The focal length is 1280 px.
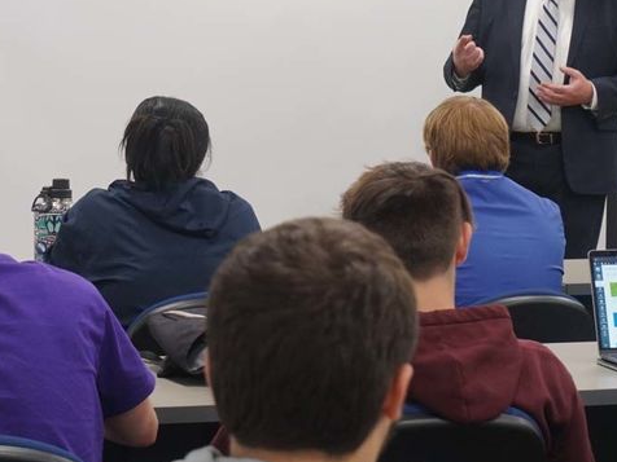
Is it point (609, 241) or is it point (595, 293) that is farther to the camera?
point (609, 241)

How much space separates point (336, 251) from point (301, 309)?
0.07m

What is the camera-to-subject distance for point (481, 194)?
336cm

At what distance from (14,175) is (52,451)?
358cm

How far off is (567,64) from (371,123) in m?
1.07

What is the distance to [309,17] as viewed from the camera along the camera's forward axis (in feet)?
17.7

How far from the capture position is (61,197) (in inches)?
163

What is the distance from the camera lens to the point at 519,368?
2058mm

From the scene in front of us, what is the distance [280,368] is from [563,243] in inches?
98.4

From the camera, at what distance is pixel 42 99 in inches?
203

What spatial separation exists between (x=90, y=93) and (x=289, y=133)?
0.86m

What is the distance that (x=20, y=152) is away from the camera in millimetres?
5174

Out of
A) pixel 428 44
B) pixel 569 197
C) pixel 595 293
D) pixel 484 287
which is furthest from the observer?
pixel 428 44

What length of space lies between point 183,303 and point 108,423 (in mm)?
490

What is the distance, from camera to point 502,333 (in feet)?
6.61

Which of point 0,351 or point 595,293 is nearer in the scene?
point 0,351

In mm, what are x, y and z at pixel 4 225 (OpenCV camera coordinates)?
(-1246, -21, 5219)

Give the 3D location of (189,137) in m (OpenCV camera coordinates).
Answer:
(-0.30, -0.24, 3.26)

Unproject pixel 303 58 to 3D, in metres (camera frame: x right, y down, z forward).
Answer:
(-0.02, -0.73, 5.41)

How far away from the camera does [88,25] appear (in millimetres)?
5163

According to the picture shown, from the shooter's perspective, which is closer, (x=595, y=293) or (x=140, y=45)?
(x=595, y=293)

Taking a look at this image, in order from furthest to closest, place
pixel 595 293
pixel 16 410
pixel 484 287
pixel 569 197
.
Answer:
pixel 569 197, pixel 484 287, pixel 595 293, pixel 16 410

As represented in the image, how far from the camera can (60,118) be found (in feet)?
17.0
